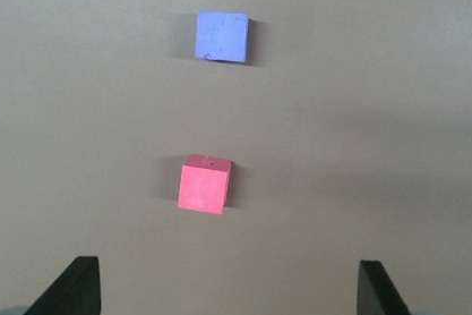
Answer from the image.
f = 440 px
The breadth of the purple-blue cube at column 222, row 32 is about 6.0 centimeters.
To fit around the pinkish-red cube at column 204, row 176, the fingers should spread 5.9 centimeters.
